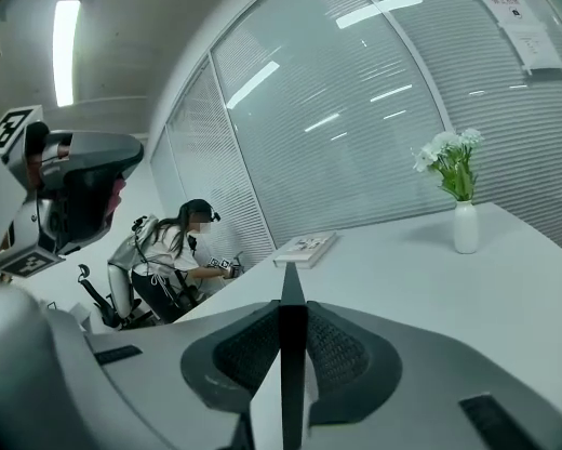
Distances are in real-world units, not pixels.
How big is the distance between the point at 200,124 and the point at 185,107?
376 millimetres

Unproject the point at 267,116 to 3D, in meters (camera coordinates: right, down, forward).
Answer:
(-0.085, -0.624, 0.833)

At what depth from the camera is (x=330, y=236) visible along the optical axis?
0.65 m

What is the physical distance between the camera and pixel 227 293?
0.56 m

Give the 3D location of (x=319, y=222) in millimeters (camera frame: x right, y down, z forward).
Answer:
(210, -14, 877)

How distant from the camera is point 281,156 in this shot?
2.867 ft

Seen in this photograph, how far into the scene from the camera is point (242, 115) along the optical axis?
928mm

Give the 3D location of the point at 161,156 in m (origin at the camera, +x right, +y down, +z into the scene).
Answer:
(-1.658, -0.928, 1.890)

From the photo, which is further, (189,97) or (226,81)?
(189,97)

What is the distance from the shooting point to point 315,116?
0.69m

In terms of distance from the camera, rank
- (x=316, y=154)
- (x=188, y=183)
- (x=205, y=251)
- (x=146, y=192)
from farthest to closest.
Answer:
1. (x=146, y=192)
2. (x=205, y=251)
3. (x=188, y=183)
4. (x=316, y=154)

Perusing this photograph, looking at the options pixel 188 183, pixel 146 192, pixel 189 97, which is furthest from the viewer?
pixel 146 192

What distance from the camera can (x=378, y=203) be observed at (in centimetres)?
66.1

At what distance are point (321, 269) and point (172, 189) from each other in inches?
86.27

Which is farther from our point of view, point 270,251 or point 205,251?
point 205,251

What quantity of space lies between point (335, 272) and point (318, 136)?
627mm

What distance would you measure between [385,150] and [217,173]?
46.15 inches

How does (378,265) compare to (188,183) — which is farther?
(188,183)

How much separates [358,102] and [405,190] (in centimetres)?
43.6

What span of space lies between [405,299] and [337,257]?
0.28 metres

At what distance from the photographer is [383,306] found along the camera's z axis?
0.26 meters

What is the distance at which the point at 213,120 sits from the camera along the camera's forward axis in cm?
109.4

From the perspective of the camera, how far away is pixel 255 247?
1.27m
